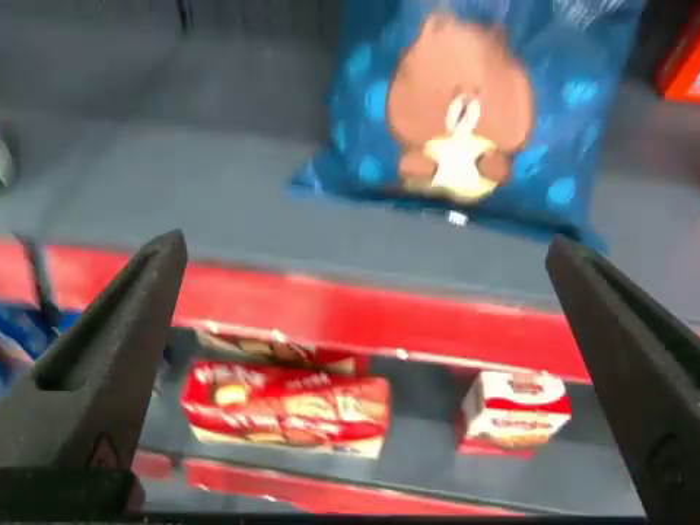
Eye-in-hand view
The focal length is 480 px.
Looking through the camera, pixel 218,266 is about 12 in away.
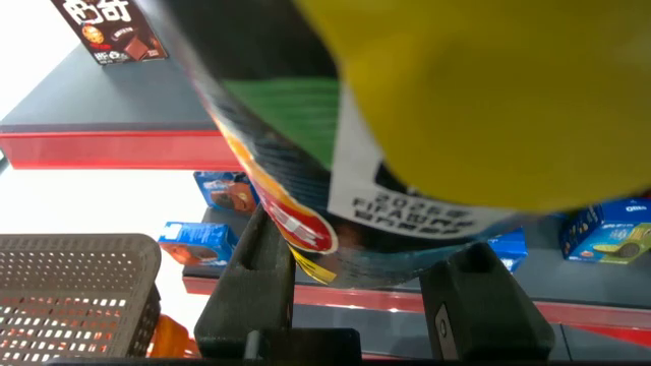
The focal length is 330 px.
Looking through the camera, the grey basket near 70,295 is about 14 in away.
